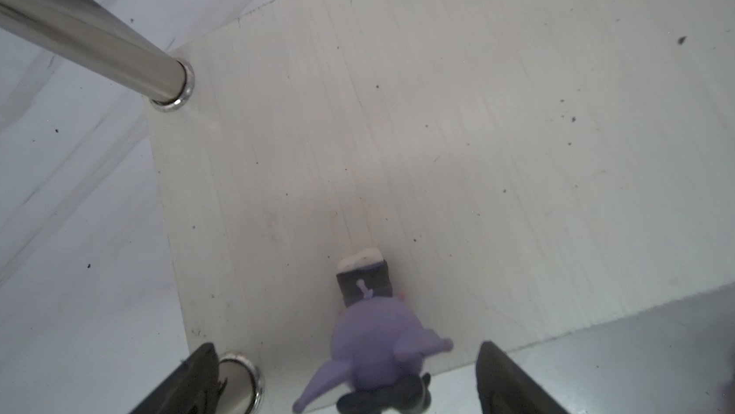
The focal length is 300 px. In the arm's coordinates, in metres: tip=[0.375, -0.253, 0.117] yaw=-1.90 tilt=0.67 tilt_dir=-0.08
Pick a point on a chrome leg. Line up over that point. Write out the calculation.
Chrome leg: at (241, 388)
Spot straight below the gripper: (348, 357)
Error right in the picture ≈ -0.054 m
Error up in the picture ≈ -0.024 m
Picture right, in the arm's axes = (cos(yaw), sin(yaw)) = (cos(-1.90), sin(-1.90)) = (-0.323, -0.946)
Picture up, in the arm's axes = (-sin(yaw), cos(yaw)) = (0.946, -0.323)
Move = error right × picture right + error up × picture up = -0.054 × (-0.323, -0.946) + (-0.024) × (0.946, -0.323) = (-0.005, 0.059) m
Target = tip + move = (0.375, -0.253) + (-0.005, 0.059) = (0.370, -0.194) m
Distance to move = √((-0.005)² + 0.059²) = 0.059 m
Lined up to begin with (within 0.02 m)? 0.059 ≥ 0.02, so no
